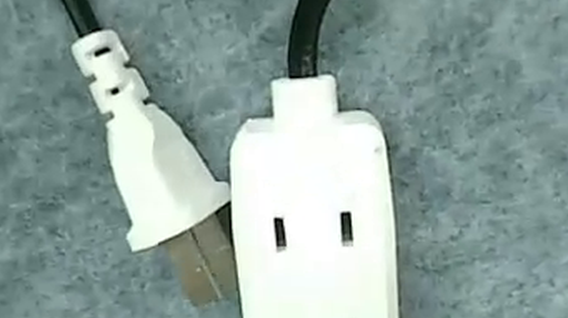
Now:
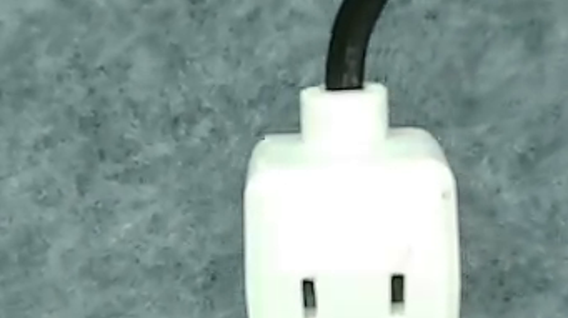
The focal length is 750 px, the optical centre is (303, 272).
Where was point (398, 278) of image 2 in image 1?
moved
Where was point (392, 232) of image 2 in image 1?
moved
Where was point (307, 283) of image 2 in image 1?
moved
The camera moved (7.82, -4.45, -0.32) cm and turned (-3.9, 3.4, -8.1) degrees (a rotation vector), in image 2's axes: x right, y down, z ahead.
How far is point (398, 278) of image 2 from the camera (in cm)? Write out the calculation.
Match in image 1: it moved, so can't triangulate
Estimated depth ≈ 10.8 cm
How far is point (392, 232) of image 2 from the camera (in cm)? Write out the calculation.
Match in image 1: it moved, so can't triangulate
Estimated depth ≈ 10.4 cm
